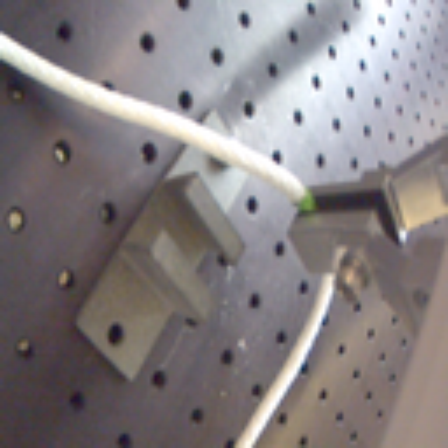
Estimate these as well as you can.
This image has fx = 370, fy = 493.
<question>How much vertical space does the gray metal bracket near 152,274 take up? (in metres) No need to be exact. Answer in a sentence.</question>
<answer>I'd say 0.03 metres.</answer>
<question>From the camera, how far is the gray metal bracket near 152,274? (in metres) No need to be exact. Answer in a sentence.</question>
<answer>I'd say 0.13 metres.</answer>
